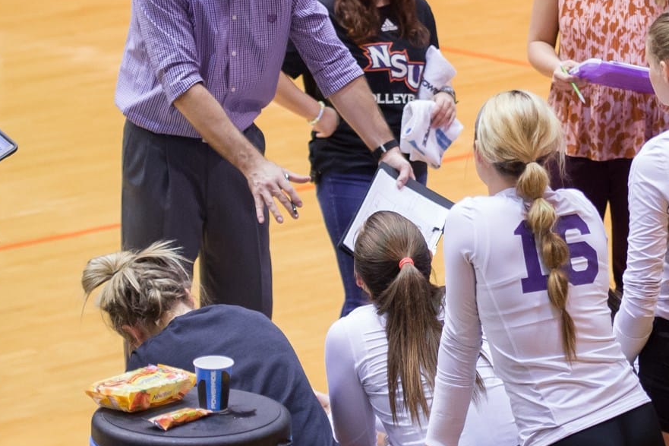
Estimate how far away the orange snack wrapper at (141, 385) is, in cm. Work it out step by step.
Edges: (95, 403), (195, 375)
Actual size ~ 19.7 cm
Size in the image = sqrt((195 - 95)**2 + (403 - 375)**2) = 104 px
Focal length ~ 3270 px
Distance from the camera = focal length * actual size / size in the image = 3270 * 19.7 / 104 = 619.4 cm
